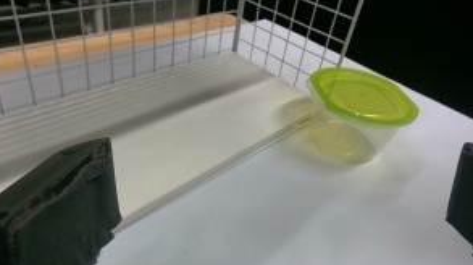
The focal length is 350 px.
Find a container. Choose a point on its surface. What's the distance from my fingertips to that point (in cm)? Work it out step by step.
Where the fingertips would meet: at (282, 162), depth ~ 11.2 cm
Container: at (362, 107), depth ~ 32.6 cm
Forward = object depth - fingertip depth = 32.6 - 11.2 = 21.4 cm
Right of the fingertips ~ 9.6 cm
Down from the fingertips ~ -3.9 cm
Straight-line distance = sqrt(forward**2 + right**2 + down**2) = sqrt(21.4**2 + 9.6**2 + (-3.9)**2) = 23.8 cm
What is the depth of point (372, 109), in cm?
32.8
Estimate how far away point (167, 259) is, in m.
0.232
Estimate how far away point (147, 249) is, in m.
0.235
